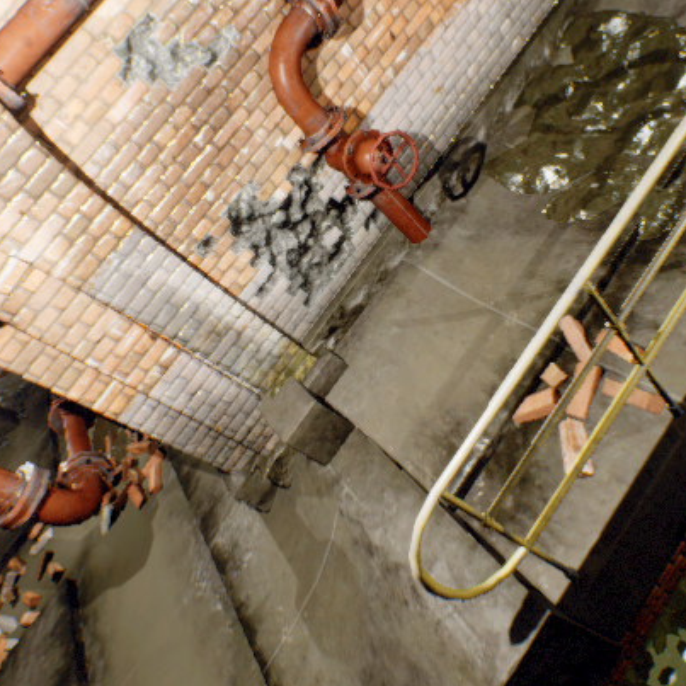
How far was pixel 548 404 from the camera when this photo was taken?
3330mm

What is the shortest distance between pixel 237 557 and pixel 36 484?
182 cm

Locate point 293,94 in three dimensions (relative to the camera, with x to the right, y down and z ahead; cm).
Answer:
(-31, -160, 331)

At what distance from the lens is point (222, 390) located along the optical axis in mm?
3970

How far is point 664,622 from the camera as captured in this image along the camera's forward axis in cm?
362

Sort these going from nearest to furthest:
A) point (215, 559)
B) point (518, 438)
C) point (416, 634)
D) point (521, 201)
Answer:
point (416, 634), point (518, 438), point (521, 201), point (215, 559)

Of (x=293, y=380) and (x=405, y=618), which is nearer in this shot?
(x=405, y=618)

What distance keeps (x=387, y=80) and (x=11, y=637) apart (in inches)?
283

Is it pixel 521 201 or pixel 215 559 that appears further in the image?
pixel 215 559

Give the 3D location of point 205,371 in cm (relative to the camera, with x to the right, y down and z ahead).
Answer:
(-94, 17, 385)

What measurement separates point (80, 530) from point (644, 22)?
25.7ft

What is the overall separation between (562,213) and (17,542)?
7.82 metres

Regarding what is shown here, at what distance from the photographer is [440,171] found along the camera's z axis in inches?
166

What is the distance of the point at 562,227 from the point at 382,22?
1.96 m

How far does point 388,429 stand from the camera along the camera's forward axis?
13.0 feet

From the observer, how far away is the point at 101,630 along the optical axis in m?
5.68

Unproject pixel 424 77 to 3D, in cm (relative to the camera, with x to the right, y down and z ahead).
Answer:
(63, -205, 393)

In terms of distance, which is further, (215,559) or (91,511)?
(215,559)

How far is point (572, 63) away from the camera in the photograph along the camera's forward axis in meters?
4.22

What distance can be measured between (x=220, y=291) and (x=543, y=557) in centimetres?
237

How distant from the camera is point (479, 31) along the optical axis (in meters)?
4.02

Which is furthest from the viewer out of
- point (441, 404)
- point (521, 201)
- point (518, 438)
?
point (521, 201)

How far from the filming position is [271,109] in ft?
11.4
